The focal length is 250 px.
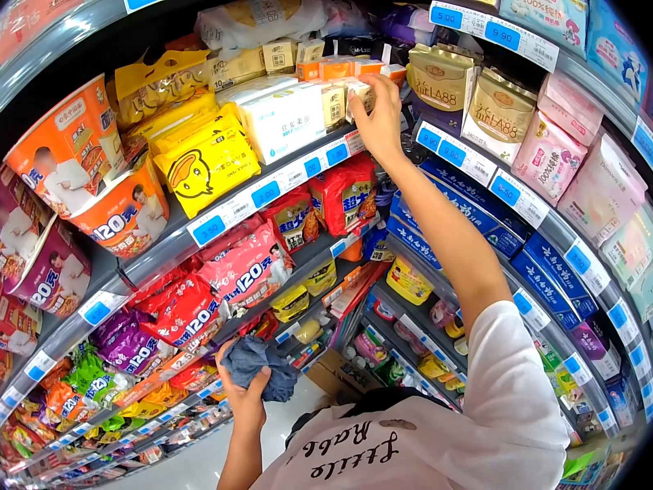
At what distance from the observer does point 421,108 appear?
33.8 cm

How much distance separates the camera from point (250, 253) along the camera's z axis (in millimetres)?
451

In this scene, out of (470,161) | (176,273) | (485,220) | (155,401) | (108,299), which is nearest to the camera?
(108,299)

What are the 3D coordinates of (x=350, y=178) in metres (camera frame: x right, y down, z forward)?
(0.051, -0.136, 0.501)

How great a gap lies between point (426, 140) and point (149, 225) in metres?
0.415

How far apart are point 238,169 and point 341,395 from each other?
0.953m

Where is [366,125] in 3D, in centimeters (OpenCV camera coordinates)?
(6.0, -17.3, 33.3)

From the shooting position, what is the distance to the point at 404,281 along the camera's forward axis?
70.7 cm

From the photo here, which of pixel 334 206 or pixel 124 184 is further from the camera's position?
pixel 334 206

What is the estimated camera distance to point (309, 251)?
2.027 ft

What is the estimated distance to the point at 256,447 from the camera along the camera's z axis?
295 mm

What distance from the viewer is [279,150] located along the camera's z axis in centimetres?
33.9

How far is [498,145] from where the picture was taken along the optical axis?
0.900ft

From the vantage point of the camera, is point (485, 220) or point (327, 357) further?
point (327, 357)

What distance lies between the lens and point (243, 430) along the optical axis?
281mm

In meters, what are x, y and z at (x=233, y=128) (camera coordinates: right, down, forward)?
(-0.122, -0.157, 0.295)

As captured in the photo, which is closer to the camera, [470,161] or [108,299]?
[108,299]

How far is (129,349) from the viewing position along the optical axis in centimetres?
34.0

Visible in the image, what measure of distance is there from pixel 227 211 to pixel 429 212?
272 millimetres

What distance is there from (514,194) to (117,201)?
1.618ft

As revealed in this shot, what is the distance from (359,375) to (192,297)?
794mm

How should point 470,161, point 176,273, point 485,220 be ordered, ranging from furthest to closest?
point 176,273, point 485,220, point 470,161

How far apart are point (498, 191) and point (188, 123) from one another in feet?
1.517
